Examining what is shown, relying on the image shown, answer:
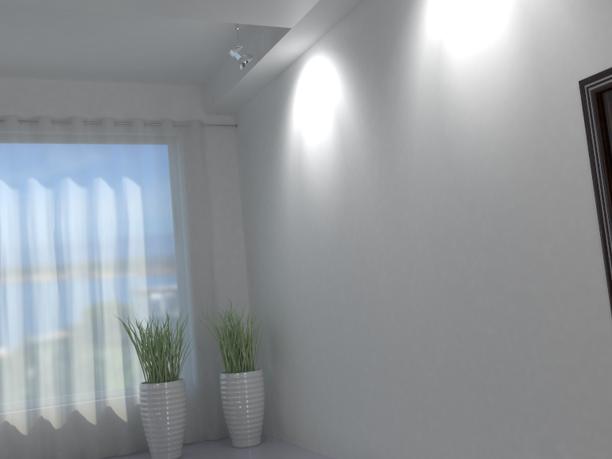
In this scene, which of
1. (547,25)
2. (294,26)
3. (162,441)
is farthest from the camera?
(162,441)

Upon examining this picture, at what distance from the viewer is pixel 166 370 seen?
6048 mm

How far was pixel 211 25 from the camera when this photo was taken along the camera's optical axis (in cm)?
567

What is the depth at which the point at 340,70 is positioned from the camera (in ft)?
16.7

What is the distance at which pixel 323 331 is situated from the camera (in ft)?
18.2

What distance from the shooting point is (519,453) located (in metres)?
3.52

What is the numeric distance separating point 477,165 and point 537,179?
458mm

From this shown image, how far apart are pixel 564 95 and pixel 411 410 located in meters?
2.21

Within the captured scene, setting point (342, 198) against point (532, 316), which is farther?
point (342, 198)

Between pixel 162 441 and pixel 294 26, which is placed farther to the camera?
pixel 162 441

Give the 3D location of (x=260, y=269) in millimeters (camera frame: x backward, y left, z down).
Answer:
(-6776, 438, 385)

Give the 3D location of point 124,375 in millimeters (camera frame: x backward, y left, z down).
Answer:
(-6420, 1645, 1320)

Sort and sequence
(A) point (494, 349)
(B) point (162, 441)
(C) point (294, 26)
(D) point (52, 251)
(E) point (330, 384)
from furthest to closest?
(D) point (52, 251) → (B) point (162, 441) → (E) point (330, 384) → (C) point (294, 26) → (A) point (494, 349)

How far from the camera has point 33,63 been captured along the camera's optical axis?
6.15 meters

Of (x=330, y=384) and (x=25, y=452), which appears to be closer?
(x=330, y=384)

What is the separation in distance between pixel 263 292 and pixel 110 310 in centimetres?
142

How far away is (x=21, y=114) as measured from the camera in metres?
6.48

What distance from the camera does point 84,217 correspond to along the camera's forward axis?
21.3 feet

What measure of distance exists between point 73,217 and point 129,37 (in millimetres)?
1765

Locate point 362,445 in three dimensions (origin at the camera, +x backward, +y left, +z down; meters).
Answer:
(-5.03, -0.40, 1.53)

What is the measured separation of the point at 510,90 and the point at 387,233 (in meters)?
1.42

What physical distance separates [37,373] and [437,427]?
373 cm

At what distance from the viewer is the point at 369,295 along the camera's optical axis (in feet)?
15.9
